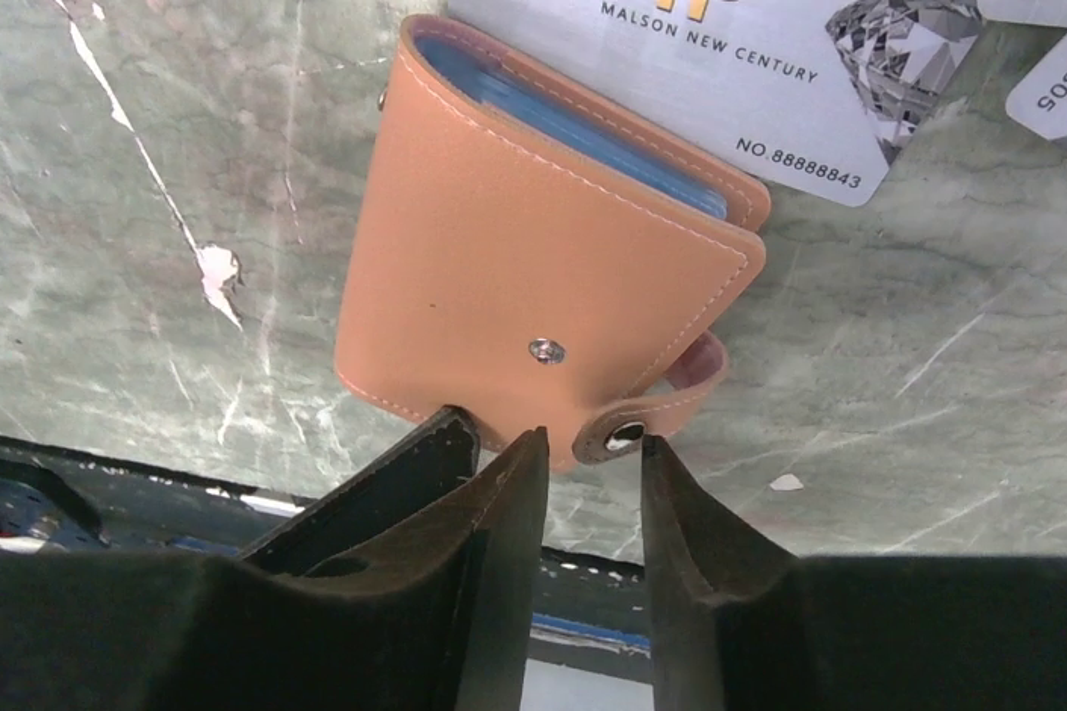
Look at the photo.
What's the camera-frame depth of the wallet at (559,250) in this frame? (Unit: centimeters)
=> 12.5 centimeters
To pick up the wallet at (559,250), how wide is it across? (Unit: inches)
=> 3.0 inches
